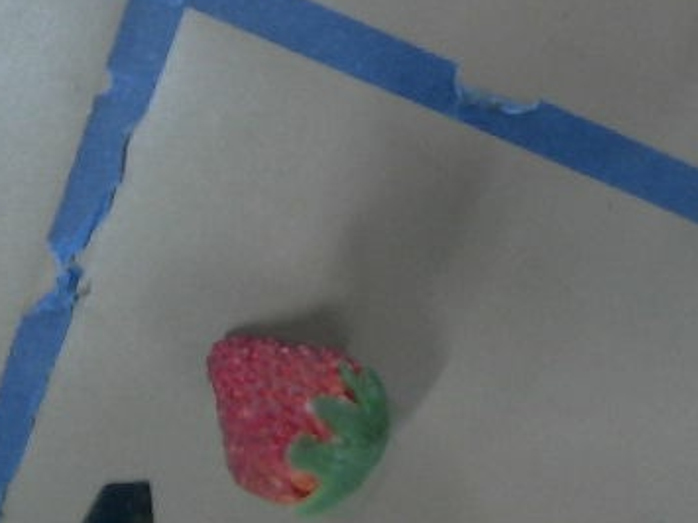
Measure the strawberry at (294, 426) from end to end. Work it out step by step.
Real size ≈ 3.1 cm
Edge pixels: (219, 412), (383, 444)
Size in the image = √((383 - 219)² + (444 - 412)²) = 167 px
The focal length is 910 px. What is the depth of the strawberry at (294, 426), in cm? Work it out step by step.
Distance = focal length × real size / size in the image = 910 × 3.1 / 167 = 16.9 cm
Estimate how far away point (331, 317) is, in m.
0.184
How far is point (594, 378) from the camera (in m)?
0.186
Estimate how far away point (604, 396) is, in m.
0.188
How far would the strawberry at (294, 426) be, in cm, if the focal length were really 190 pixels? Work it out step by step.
Distance = focal length × real size / size in the image = 190 × 3.1 / 167 = 3.5 cm
